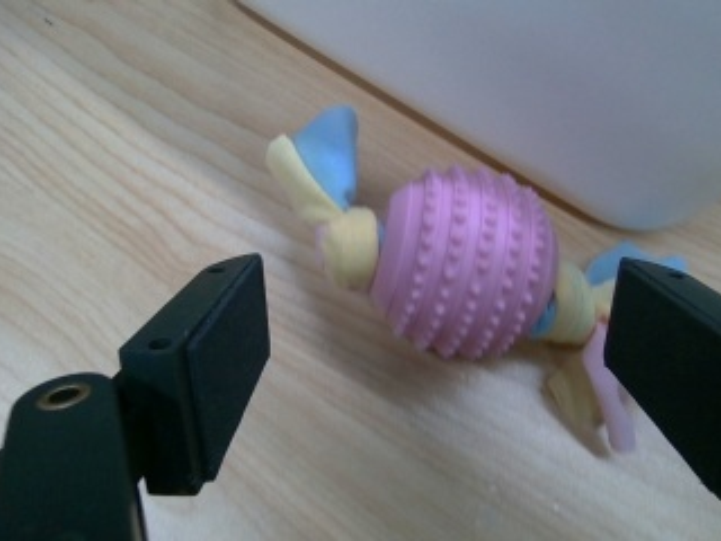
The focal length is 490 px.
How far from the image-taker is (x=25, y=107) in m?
0.206

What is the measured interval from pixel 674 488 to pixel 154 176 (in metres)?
0.212

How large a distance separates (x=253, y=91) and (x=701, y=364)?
193mm

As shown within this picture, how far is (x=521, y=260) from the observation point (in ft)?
0.401

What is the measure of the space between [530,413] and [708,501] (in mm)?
61

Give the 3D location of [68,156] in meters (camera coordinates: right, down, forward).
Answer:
(-0.112, -0.044, 0.196)

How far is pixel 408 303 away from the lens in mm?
129

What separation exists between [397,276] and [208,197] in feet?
0.313

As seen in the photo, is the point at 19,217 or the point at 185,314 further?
the point at 19,217

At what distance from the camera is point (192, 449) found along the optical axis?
0.229ft

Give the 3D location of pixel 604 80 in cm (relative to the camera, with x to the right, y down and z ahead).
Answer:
(6.8, -5.3, 13.1)

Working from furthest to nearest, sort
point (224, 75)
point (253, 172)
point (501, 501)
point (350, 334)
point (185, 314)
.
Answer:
point (224, 75) > point (253, 172) > point (350, 334) > point (501, 501) > point (185, 314)

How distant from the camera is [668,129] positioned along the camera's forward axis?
13.1cm

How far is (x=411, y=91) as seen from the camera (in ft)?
0.618

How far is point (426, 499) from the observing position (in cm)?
14.7

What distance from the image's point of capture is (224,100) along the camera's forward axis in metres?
0.209

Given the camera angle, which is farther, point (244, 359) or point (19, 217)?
point (19, 217)

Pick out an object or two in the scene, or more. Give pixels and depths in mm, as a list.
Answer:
- tub (616, 91): 131 mm
- table (55, 192): 190 mm
- toy (465, 264): 121 mm
